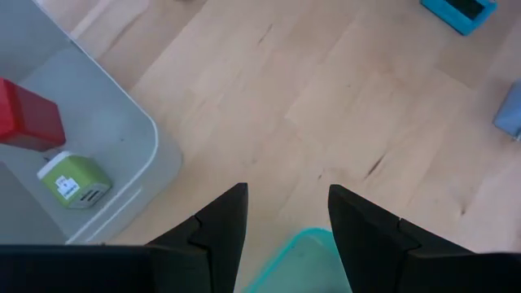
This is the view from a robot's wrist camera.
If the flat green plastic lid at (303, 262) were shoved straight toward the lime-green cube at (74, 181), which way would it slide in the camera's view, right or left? left
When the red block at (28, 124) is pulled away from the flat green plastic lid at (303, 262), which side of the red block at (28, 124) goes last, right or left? right
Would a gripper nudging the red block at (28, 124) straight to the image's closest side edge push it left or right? left
